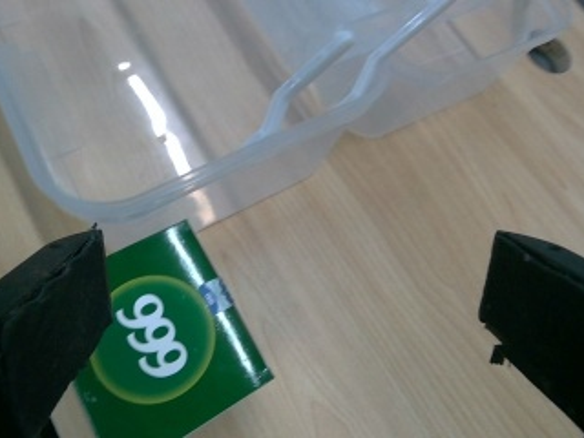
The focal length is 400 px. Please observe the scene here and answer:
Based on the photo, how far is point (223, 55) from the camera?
320 mm

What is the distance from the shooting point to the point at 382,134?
1.069 feet

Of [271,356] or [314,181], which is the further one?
[314,181]

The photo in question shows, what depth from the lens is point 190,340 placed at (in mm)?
172

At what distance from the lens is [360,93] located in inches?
8.33

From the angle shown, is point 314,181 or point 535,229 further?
point 535,229

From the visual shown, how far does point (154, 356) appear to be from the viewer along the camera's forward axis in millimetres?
166

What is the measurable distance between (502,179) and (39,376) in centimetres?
35.9

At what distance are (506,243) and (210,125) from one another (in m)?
0.247

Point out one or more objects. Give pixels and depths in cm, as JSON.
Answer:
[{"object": "carton", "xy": [174, 356], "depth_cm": 16.8}]

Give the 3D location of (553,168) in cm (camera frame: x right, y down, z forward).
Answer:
(22.5, -4.3, 36.1)

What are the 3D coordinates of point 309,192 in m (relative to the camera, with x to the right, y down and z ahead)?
(0.012, -0.020, 0.296)

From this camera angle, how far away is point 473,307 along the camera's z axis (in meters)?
0.297

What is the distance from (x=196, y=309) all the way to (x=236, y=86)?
20.0 cm

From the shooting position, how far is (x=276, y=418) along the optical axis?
0.239 metres

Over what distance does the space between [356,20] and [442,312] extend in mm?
258

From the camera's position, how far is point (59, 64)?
0.282 meters

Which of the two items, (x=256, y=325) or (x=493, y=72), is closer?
(x=256, y=325)
